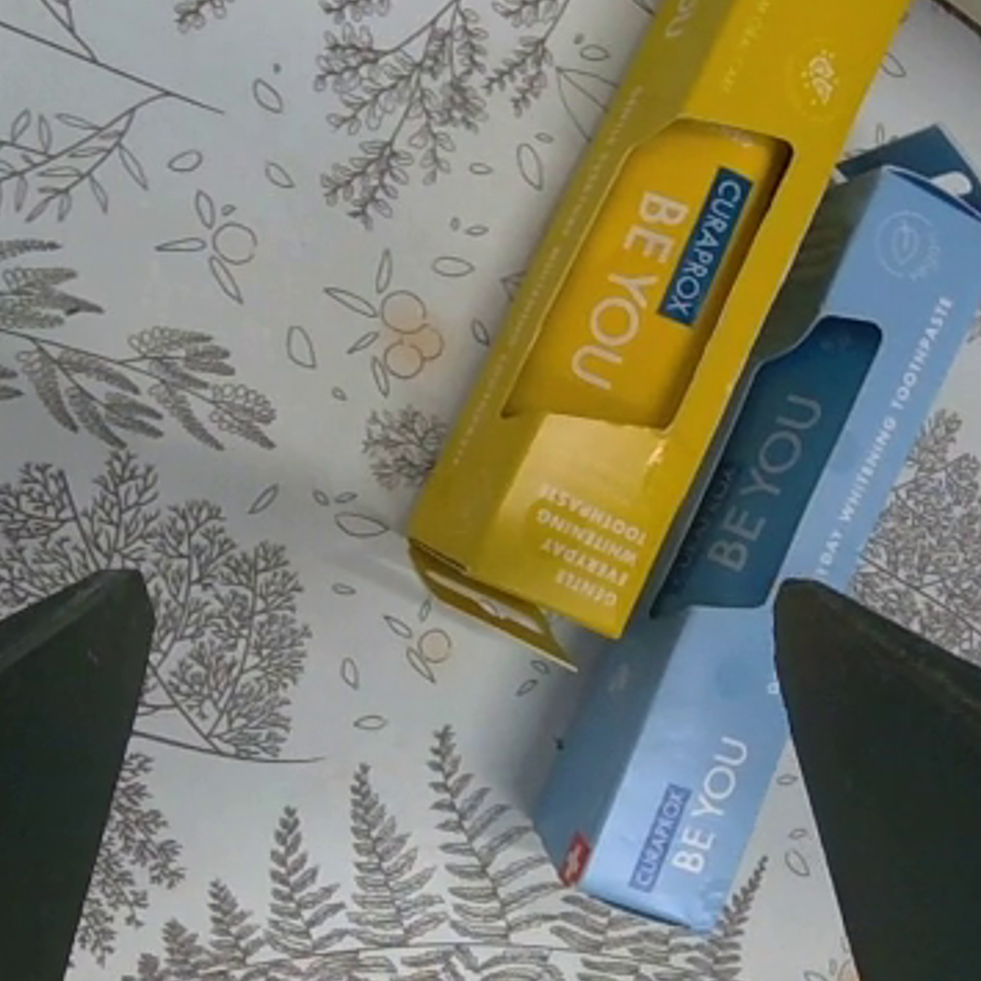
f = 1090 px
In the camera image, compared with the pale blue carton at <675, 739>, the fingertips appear higher.
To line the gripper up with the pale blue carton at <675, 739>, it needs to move 4 cm to the right.
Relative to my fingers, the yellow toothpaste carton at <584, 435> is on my right.
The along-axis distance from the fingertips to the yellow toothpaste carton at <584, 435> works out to 5 cm.
